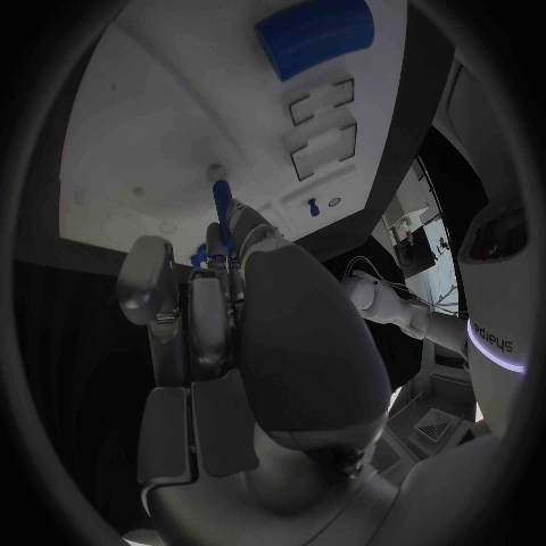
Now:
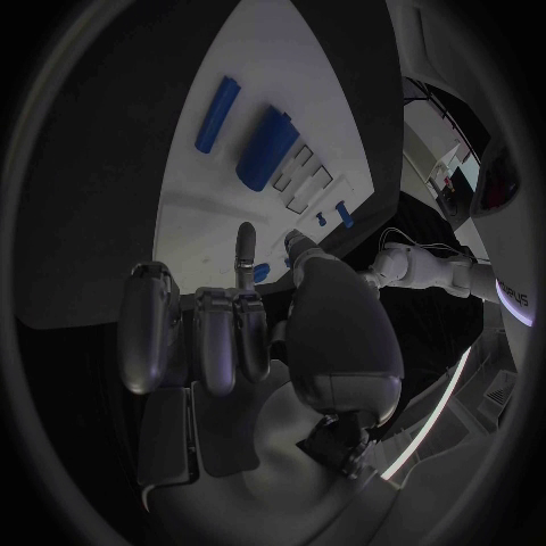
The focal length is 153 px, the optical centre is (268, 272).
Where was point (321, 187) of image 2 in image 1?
[338, 158]
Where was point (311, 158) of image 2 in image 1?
[347, 105]
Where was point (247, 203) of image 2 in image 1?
[237, 115]
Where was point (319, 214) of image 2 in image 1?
[312, 200]
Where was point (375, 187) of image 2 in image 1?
[367, 204]
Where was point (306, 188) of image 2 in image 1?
[323, 145]
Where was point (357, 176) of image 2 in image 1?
[362, 179]
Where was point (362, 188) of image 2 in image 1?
[358, 197]
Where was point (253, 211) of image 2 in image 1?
[239, 137]
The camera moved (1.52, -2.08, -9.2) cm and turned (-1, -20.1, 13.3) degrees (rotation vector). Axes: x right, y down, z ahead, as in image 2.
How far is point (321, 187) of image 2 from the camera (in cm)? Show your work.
Match in image 1: (338, 158)
Lens distortion: too large to triangulate
Estimated depth ~ 19.4 cm
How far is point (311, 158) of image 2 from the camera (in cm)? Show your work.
Match in image 1: (347, 105)
Lens distortion: too large to triangulate
Estimated depth ~ 15.3 cm
